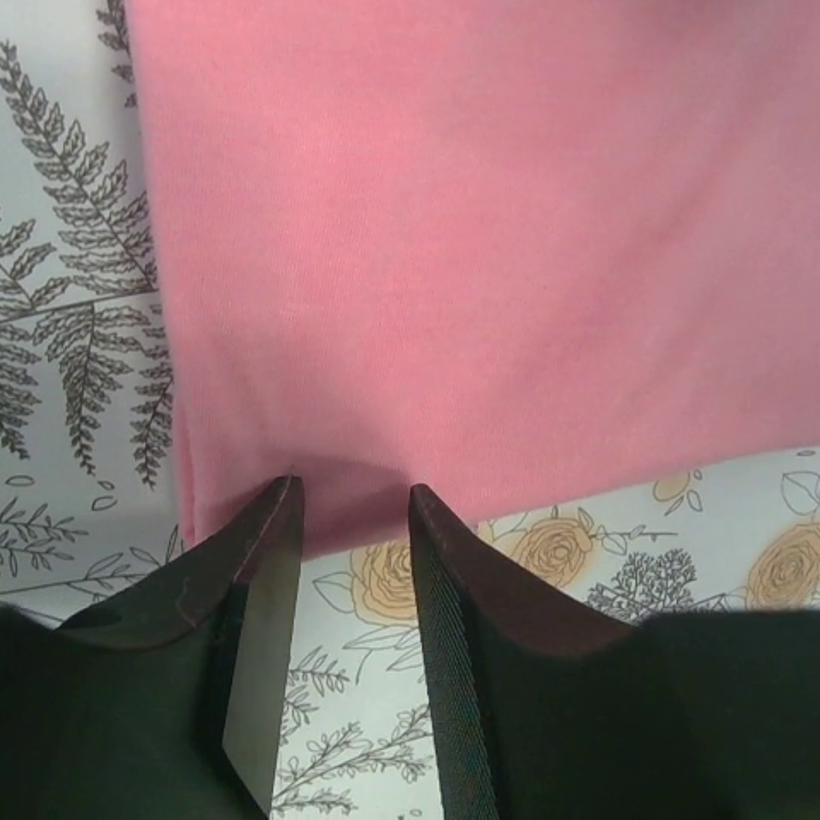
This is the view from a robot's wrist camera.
**Question:** Relative to the gripper, is the pink cloth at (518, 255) on the left?
**Answer:** No

**Question:** Forward gap along the approach axis between gripper tips and the pink cloth (cm)? Tell me briefly.
**Answer:** The pink cloth is 3.5cm ahead.

